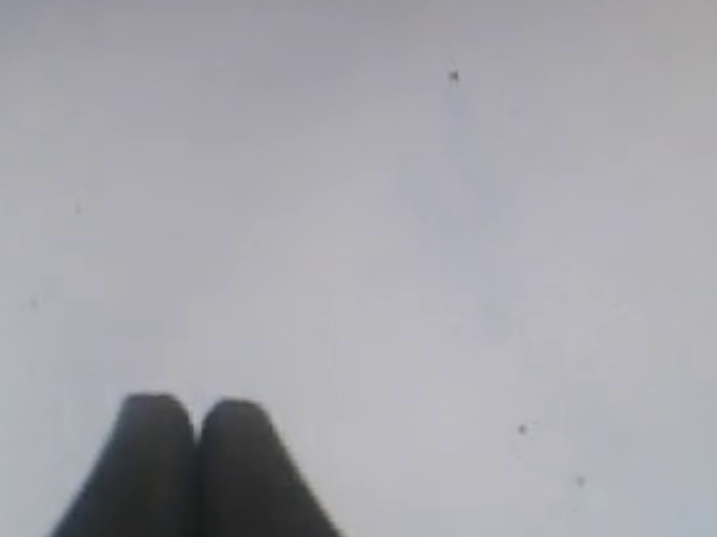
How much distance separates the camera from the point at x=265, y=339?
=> 22.3 centimetres
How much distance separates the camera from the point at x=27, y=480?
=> 21.3 centimetres
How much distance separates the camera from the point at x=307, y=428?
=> 21.5 centimetres
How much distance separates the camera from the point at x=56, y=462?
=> 21.5 centimetres
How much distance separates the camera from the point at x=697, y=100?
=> 24.5 centimetres
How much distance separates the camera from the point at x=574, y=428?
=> 21.5 centimetres
